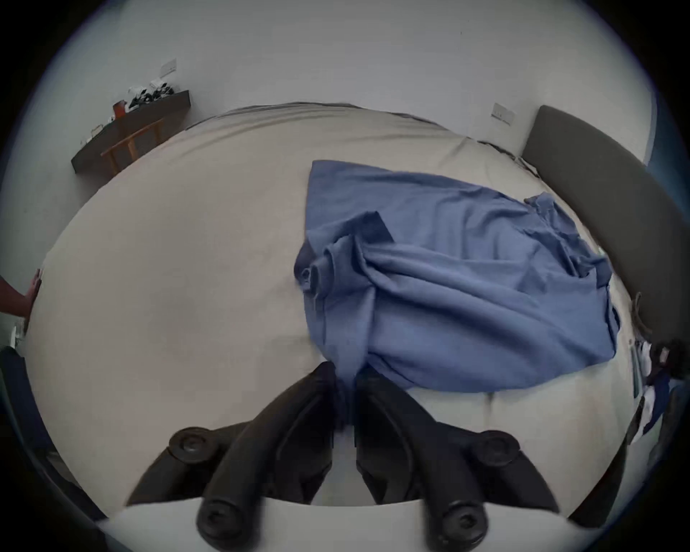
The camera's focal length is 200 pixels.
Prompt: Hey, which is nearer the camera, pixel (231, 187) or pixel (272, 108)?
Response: Pixel (231, 187) sits closer.

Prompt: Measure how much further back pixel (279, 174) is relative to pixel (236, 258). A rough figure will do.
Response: Estimated 0.10 m.

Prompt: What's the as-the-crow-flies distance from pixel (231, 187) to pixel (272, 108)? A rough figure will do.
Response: roughly 0.91 m

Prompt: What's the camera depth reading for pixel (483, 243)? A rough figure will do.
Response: That's 0.21 m.

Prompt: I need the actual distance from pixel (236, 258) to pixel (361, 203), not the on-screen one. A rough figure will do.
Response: I get 0.15 m.

